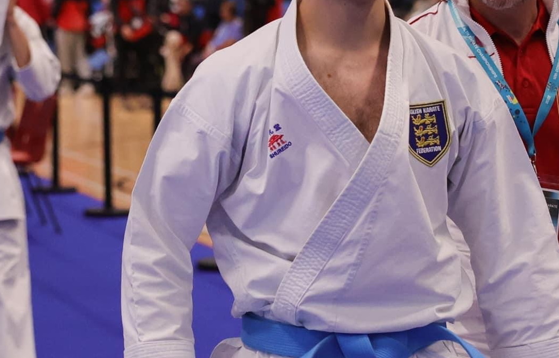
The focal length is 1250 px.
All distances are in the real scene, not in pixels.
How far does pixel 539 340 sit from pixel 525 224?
0.62ft

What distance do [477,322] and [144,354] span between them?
802 millimetres

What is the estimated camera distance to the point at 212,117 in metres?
1.96

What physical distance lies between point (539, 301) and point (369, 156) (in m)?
0.38

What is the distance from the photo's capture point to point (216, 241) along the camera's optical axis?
6.87ft

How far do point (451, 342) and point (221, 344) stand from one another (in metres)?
0.39

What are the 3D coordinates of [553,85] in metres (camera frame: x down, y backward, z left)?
(-0.18, -2.51, -0.54)

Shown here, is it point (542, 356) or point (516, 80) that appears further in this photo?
point (516, 80)

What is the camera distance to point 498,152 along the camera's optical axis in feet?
6.86

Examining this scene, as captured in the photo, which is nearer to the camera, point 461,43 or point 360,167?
point 360,167

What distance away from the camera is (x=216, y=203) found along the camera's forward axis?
206 cm

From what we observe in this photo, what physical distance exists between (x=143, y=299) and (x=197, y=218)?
0.15 metres

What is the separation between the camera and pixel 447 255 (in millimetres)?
2013

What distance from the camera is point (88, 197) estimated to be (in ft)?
30.7

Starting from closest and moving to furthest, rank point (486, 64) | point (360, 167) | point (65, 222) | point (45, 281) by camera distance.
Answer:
1. point (360, 167)
2. point (486, 64)
3. point (45, 281)
4. point (65, 222)

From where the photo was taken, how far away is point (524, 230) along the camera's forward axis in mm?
2075

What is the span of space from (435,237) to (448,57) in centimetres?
31

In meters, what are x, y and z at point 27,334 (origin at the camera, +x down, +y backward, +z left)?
(0.54, -4.31, 0.87)

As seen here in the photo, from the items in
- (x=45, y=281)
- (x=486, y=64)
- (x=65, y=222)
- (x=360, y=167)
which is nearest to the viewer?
(x=360, y=167)

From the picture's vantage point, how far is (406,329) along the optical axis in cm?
197

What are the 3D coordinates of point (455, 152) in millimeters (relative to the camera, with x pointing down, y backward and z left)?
(-43, -2071, -287)

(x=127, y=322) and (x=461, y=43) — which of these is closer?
(x=127, y=322)

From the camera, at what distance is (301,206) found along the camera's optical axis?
1948 millimetres
